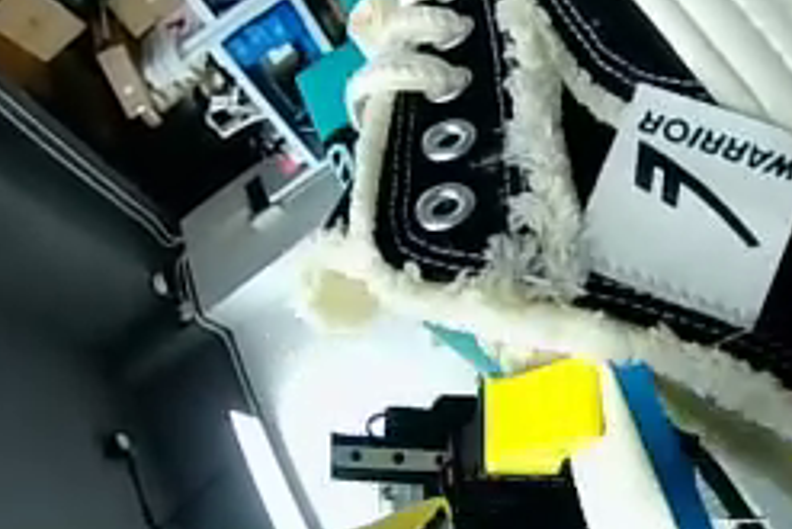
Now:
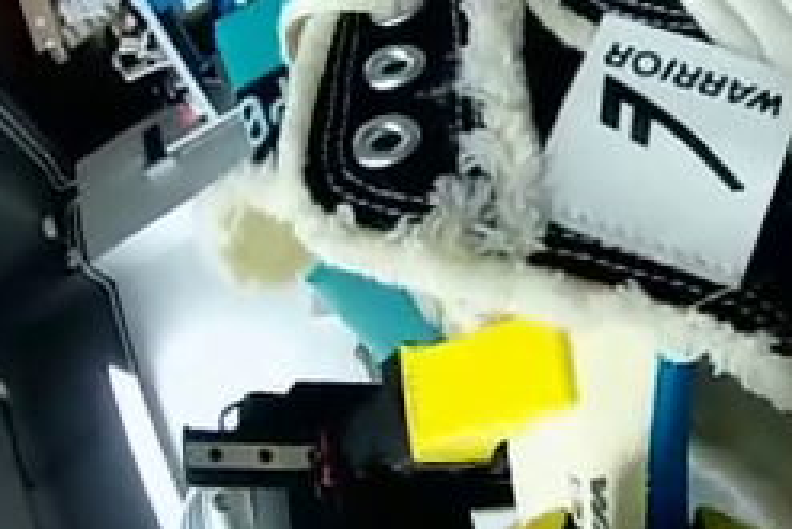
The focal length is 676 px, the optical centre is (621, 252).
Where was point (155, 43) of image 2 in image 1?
[246, 97]
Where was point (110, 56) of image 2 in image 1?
[203, 114]
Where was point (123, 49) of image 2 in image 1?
[214, 107]
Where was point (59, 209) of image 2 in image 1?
[168, 266]
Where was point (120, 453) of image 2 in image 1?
[246, 491]
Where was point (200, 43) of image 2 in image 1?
[290, 94]
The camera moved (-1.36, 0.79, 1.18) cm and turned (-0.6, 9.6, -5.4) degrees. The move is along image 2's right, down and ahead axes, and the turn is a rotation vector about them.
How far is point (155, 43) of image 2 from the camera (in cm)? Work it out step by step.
Match in image 1: (246, 97)
Lens distortion: too large to triangulate
Depth by eye ≈ 266.1 cm
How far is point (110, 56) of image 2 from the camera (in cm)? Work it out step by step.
Match in image 1: (203, 114)
Lens distortion: too large to triangulate
Depth by eye ≈ 272.5 cm
